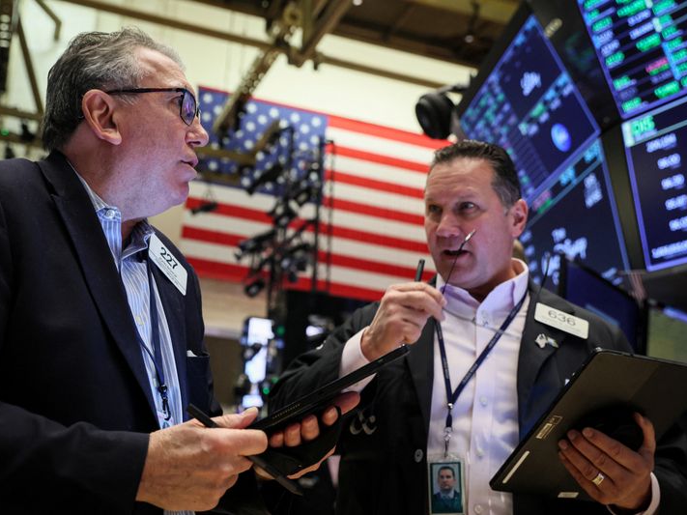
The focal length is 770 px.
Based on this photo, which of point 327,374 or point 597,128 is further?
point 597,128

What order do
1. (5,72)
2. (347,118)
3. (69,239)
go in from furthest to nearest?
(347,118) > (5,72) > (69,239)

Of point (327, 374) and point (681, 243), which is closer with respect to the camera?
point (327, 374)

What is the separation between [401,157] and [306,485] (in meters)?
7.29

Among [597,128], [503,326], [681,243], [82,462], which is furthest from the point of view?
[597,128]

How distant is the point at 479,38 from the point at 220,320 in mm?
5828

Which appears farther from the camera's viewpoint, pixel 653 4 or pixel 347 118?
pixel 347 118

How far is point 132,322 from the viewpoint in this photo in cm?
168

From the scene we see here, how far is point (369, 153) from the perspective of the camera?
12.0 metres

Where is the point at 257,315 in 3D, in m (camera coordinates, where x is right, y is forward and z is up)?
(-1.36, 12.11, -0.92)

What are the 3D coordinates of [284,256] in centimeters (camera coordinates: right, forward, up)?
(-86, 1115, 1)

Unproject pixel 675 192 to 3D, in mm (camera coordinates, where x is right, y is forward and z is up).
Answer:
(1571, 3642, 306)

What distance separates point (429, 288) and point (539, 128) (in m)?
3.17

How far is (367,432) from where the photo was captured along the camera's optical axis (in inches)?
91.8

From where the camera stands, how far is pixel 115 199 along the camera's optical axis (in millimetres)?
1923

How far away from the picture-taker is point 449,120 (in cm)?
579

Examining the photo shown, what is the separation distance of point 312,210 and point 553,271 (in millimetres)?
7729

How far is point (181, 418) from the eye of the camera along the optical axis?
184 cm

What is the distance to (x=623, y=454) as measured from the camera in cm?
197

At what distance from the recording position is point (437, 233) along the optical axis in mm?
2637

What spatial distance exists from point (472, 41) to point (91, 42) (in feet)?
32.6

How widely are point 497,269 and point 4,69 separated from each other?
9.51 meters

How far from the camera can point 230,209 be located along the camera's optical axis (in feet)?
38.7
